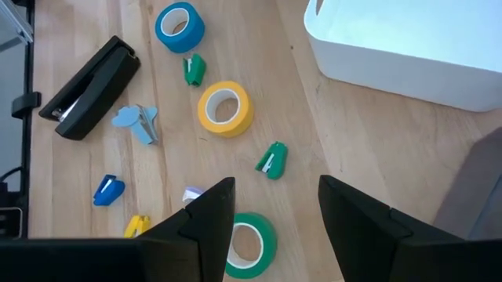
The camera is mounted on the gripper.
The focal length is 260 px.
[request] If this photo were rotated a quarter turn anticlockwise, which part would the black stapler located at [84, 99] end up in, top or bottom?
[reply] bottom
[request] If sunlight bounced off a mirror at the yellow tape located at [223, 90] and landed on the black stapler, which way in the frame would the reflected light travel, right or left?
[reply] left
